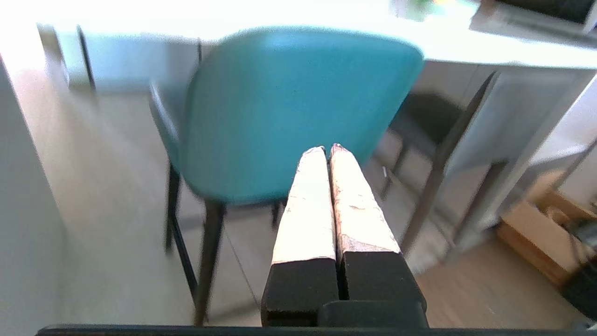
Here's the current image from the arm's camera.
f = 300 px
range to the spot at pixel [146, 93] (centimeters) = 195.7
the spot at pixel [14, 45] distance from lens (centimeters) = 218.3
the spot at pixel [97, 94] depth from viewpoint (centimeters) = 186.3
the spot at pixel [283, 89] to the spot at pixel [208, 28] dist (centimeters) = 10.7
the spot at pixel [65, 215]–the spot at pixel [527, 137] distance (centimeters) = 158.0
